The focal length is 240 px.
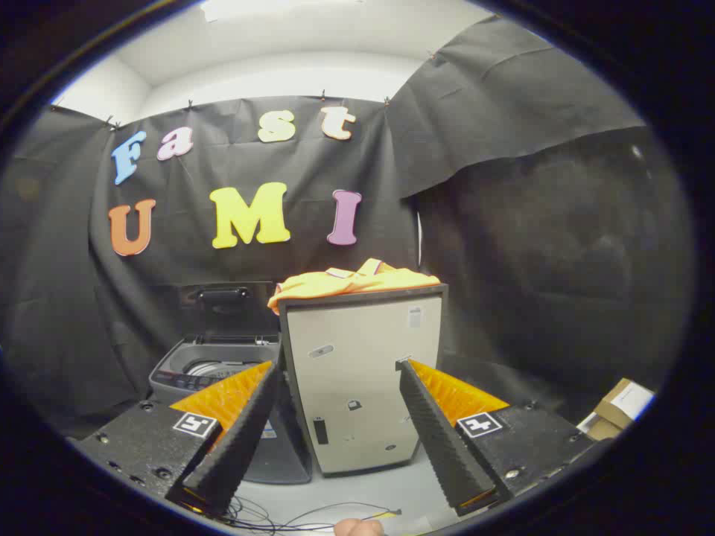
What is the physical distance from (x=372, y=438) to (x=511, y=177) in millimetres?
973

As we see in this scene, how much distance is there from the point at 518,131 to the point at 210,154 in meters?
1.253

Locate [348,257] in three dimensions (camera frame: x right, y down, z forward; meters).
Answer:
(-0.043, -0.058, 1.113)

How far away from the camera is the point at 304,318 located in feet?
1.509

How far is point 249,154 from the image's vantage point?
938 mm

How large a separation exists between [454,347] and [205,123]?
1.760m

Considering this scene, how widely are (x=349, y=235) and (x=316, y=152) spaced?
503 mm

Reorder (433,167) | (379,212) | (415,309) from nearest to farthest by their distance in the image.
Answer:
(415,309)
(433,167)
(379,212)

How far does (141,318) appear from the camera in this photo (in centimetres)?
81.8

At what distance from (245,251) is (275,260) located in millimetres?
147

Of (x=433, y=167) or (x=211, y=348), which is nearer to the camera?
(x=211, y=348)

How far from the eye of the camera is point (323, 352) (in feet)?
1.554

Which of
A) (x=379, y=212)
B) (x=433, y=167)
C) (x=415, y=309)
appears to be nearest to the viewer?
(x=415, y=309)

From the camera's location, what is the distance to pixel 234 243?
957 millimetres

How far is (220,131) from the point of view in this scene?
33.87 inches

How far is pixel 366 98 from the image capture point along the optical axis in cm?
112.1

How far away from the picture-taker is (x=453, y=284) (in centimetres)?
94.8

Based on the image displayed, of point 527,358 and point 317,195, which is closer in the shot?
point 527,358

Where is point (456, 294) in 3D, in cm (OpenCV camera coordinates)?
(41.3, 12.5, 93.8)

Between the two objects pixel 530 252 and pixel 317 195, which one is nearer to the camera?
pixel 530 252

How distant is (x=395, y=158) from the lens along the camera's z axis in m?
1.125

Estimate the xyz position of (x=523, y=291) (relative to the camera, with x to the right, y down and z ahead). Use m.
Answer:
(0.526, 0.082, 0.618)
